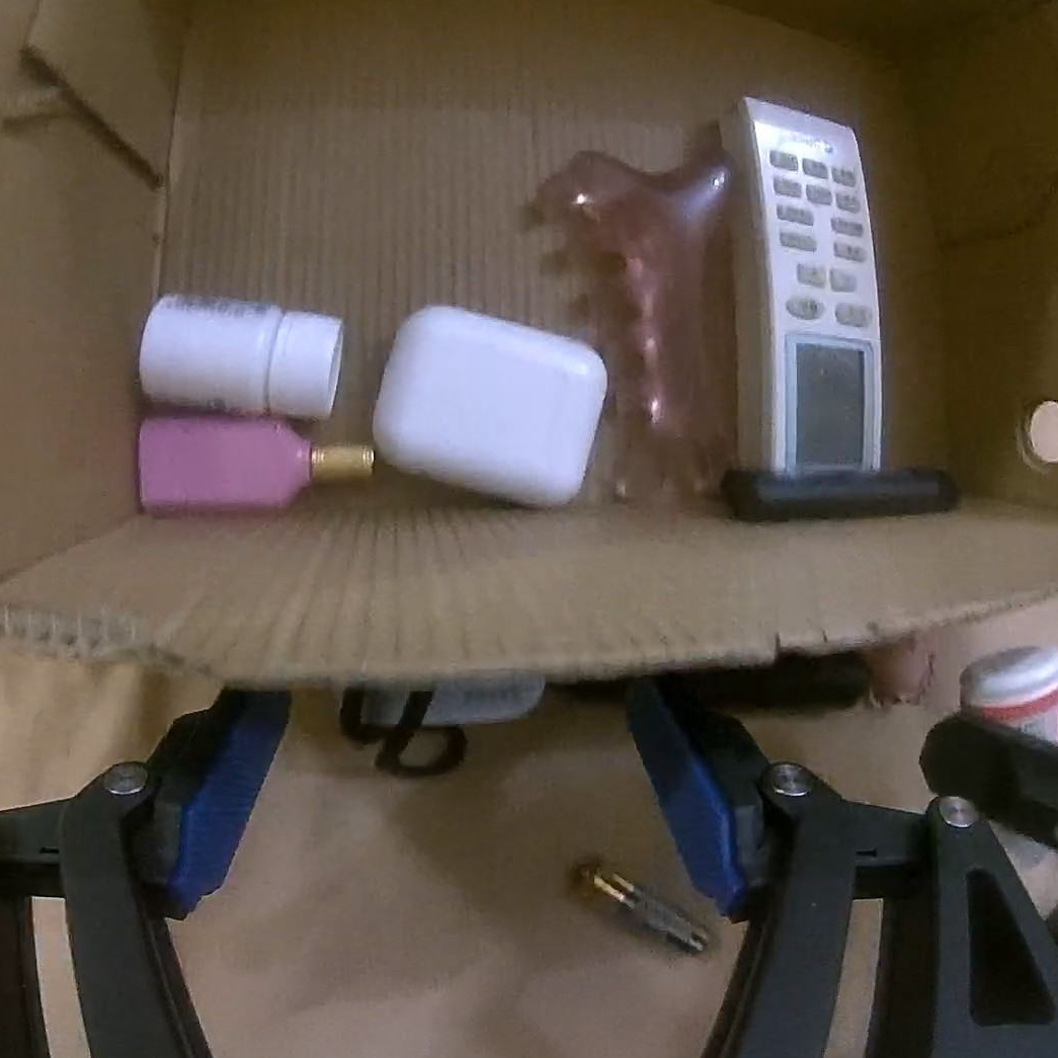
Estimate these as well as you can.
Prompt: To pick up the white charger @ column 490, row 406, how wide is it across? A rough figure will do. Answer in a sentence.
Response: In reality, the white charger @ column 490, row 406 is 2 inches wide.

Prompt: Between the cardboard box @ column 288, row 54 and the white charger @ column 490, row 406, what's the distance? A rough figure will do. Answer in a sentence.
Response: The white charger @ column 490, row 406 lies at a distance from the cardboard box @ column 288, row 54 of about 5 inches.

Prompt: Tell me the distance from the viewpoint to the white charger @ column 490, row 406. A rough figure will do. Answer in a sentence.
Response: The estimated depth of the white charger @ column 490, row 406 from the camera is 6 inches.

